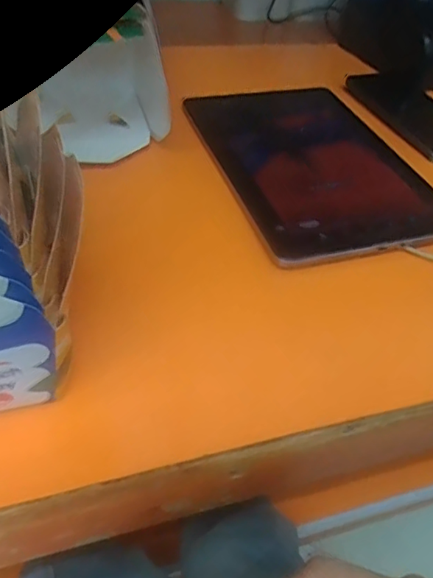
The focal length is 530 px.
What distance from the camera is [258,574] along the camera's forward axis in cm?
47.4

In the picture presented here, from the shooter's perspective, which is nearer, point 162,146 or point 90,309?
point 90,309

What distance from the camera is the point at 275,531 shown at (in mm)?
565

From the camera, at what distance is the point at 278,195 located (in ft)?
1.353

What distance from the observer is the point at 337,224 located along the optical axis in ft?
1.301

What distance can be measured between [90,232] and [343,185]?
0.207 metres

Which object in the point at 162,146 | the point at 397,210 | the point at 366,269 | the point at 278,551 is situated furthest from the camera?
the point at 278,551

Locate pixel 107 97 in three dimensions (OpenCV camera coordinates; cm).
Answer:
(-9.9, -17.5, 48.4)

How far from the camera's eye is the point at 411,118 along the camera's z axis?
1.955ft

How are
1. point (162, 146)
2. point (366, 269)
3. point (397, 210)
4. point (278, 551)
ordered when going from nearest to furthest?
point (366, 269)
point (397, 210)
point (162, 146)
point (278, 551)

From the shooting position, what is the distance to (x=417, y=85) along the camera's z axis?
22.40 inches

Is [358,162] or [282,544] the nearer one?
[358,162]

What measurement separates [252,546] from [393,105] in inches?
19.88

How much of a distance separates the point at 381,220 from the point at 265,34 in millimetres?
440

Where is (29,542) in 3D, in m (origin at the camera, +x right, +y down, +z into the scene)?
(-0.097, 0.132, 0.277)

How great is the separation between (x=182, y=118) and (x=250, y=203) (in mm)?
141

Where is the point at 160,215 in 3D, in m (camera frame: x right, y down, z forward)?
(-0.044, -0.059, 0.424)

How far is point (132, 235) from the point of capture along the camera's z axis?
0.421 metres

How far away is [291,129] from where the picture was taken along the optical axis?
49.0cm

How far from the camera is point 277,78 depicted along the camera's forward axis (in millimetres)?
642

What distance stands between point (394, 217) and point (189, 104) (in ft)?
0.767

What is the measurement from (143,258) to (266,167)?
0.131 metres

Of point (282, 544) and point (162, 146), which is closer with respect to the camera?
point (162, 146)
